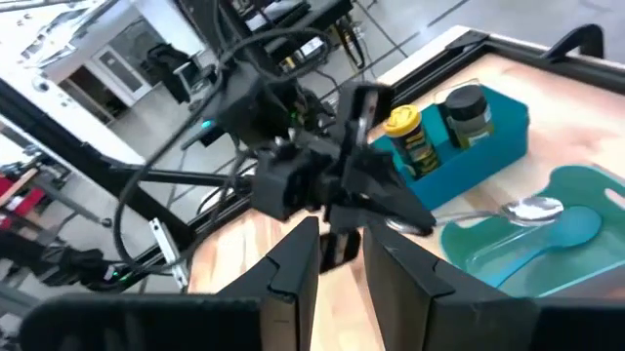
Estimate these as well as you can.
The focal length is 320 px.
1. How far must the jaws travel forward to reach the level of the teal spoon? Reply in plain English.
0.173 m or so.
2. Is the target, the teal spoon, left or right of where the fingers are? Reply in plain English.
The teal spoon? right.
